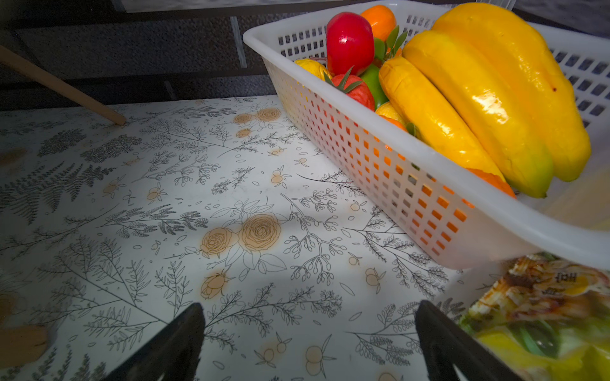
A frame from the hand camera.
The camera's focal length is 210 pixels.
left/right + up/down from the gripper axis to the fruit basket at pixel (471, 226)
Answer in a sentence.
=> Getting the TCP in line with the fruit basket takes 3.4 inches to the right and 0.9 inches up.
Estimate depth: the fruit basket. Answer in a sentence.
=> The distance between the lens and the fruit basket is 4.5 inches.
